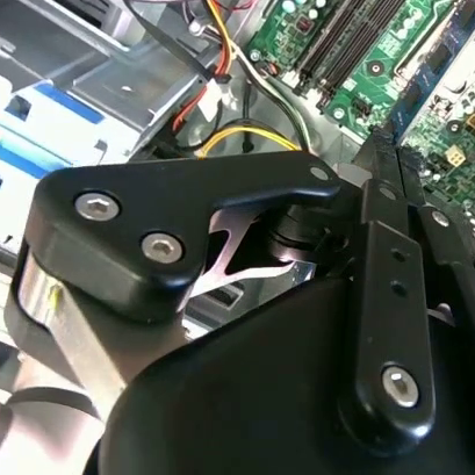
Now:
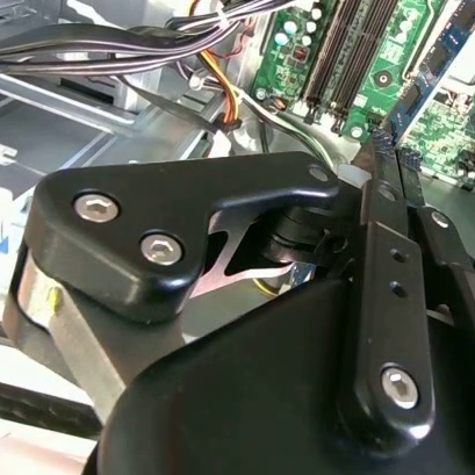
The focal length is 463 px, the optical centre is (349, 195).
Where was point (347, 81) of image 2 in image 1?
[342, 63]
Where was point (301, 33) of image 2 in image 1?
[309, 5]
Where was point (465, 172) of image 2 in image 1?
[430, 173]
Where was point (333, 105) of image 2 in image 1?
[323, 82]
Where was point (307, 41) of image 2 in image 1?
[313, 14]
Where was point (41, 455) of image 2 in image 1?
out of view
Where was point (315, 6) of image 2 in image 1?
out of view
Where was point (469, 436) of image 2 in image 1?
on the gripper
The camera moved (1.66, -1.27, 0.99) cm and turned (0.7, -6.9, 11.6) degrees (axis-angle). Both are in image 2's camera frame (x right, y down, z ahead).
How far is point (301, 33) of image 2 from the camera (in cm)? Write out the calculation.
Match in image 1: (309, 5)
Lens distortion: small
Without the rotation = (309, 5) rotated by (-0.7, 6.9, -11.6) degrees = (328, 19)
Shift in x = 328 - 301 = 27 px
Pixels from centre = 328 - 349 = -21 px
Depth = (focal length * move right - pixels from centre * move ahead) / shift = (463 * 1.66 - (-21) * 0.99) / 27 = (768.58 - (-20.79)) / 27 = 789.37 / 27 = 29.2 cm
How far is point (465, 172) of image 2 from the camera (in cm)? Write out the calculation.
Match in image 1: (430, 173)
Lens distortion: small
Without the rotation = (430, 173) rotated by (-0.7, 6.9, -11.6) degrees = (483, 156)
Shift in x = 483 - 465 = 18 px
Pixels from centre = 483 - 349 = 134 px
Depth = (focal length * move right - pixels from centre * move ahead) / shift = (463 * 1.66 - 134 * 0.99) / 18 = (768.58 - 132.66) / 18 = 635.92 / 18 = 35.3 cm
